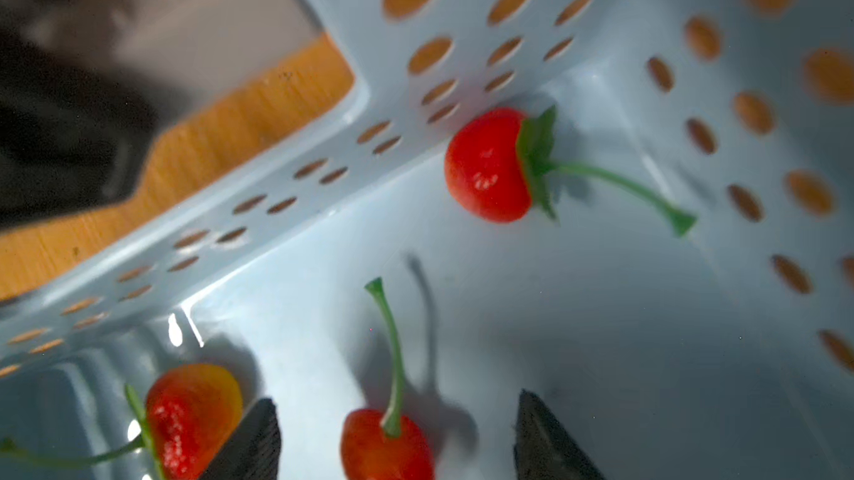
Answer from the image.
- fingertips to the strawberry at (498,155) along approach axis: 33 millimeters
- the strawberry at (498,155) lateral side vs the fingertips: right
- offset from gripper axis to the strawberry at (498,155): right by 28 millimeters, then up by 47 millimeters
